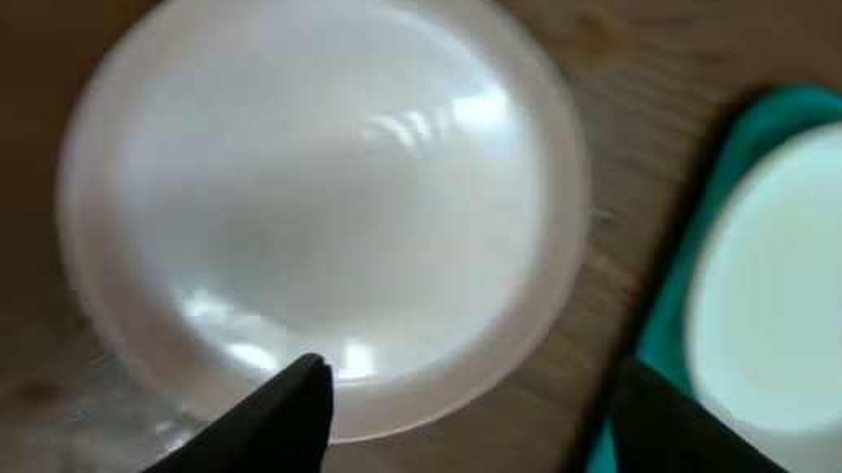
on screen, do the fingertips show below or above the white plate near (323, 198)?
The fingertips appear below the white plate near (323, 198) in the shot.
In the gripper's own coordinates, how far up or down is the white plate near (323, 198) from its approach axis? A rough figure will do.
Move the gripper 1 inch down.
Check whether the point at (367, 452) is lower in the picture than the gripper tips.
Yes.
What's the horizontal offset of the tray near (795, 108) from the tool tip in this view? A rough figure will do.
That's 6 inches to the right.
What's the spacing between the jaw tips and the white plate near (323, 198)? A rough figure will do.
About 6 inches straight-line.
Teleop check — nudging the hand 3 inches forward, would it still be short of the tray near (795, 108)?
Yes
